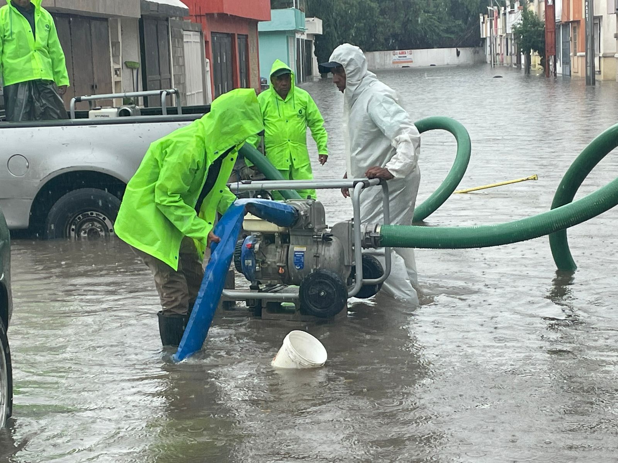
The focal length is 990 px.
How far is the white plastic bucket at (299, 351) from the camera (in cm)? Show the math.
Opposite edges: (272, 359), (327, 359)
Actual span ≈ 29.2 cm
Span in pixels = 327 - 272 = 55 px
Distance = focal length × actual span / span in pixels = 990 × 29.2 / 55 = 525.6 cm
